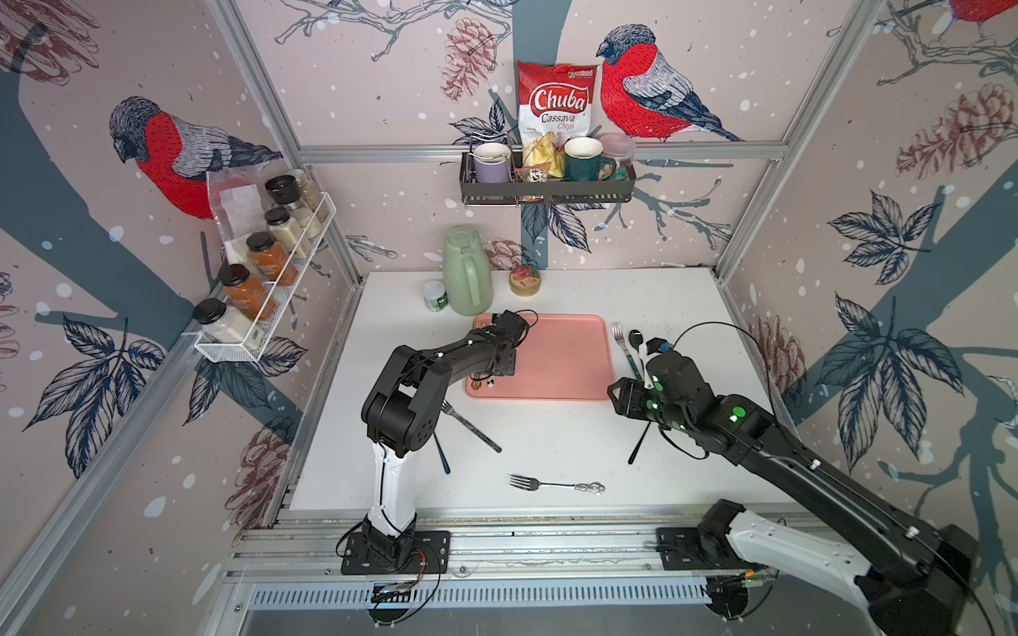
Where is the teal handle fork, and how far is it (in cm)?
(616, 328), 108.0 cm
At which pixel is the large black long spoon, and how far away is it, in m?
(631, 458), 0.863 m
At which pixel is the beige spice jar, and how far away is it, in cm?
(284, 228), 77.0 cm
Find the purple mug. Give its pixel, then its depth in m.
(491, 160), 0.802 m
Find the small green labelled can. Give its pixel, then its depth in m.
(436, 298), 1.109 m
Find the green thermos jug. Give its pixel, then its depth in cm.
(467, 270), 95.8 cm
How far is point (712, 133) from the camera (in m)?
0.95
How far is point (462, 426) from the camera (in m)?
0.91
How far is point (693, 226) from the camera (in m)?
1.19
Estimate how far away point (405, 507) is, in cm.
63.4
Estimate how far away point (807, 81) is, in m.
0.85
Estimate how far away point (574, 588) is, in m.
0.71
